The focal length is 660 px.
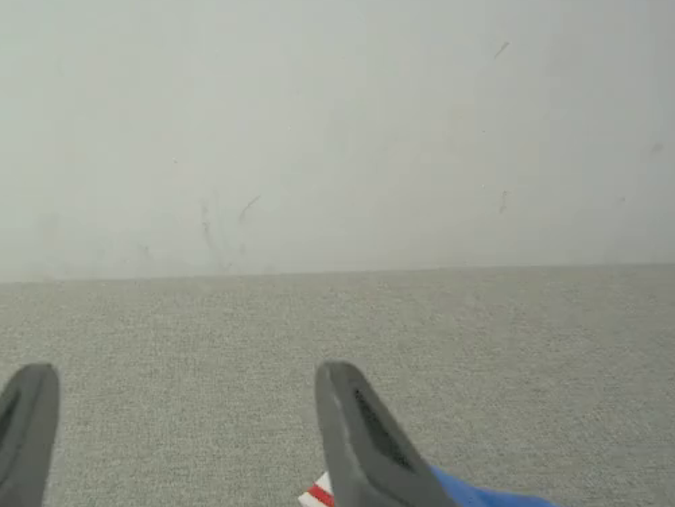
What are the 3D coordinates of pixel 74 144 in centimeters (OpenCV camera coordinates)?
(-22.5, -9.5, 54.9)

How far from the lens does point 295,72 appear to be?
54.9 centimetres

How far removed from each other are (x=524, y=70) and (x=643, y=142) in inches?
5.26

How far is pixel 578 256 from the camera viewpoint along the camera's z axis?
68.5 cm

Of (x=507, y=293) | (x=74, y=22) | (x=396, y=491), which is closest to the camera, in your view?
(x=396, y=491)

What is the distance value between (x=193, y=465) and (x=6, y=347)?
0.17 metres

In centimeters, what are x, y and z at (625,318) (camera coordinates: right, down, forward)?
(15.6, 3.7, 39.8)

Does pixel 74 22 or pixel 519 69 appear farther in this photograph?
pixel 519 69

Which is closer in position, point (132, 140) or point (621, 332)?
point (621, 332)

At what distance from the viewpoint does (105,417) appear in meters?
0.31

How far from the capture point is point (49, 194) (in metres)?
0.57

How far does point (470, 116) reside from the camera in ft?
1.95

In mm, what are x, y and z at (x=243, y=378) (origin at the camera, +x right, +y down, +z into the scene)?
(-49, 64, 339)

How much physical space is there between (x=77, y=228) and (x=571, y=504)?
47.2 centimetres

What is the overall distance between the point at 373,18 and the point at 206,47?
132mm

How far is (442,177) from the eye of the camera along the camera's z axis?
2.030 feet

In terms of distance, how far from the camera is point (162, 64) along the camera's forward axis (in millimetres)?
527

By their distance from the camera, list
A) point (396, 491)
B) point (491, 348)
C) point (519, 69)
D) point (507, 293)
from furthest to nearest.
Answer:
point (519, 69) → point (507, 293) → point (491, 348) → point (396, 491)

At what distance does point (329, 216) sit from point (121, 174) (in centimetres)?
19.1

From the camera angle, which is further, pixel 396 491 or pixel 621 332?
pixel 621 332

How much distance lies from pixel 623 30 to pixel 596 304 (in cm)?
27.6

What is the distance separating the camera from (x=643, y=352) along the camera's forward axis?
1.206 feet

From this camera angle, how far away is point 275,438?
0.30 meters
